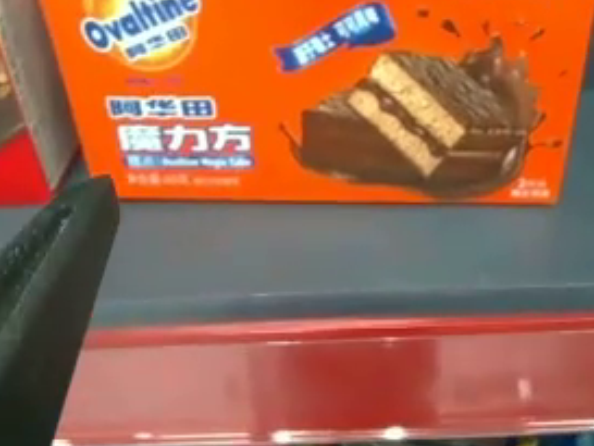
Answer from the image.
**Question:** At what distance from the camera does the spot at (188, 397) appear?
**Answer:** 0.214 m

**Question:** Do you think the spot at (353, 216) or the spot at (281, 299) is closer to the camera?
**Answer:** the spot at (281, 299)

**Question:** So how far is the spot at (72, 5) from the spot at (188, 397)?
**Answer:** 0.121 m

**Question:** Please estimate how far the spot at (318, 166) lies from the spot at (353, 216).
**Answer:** 0.021 m

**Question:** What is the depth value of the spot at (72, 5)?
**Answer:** 0.216 m

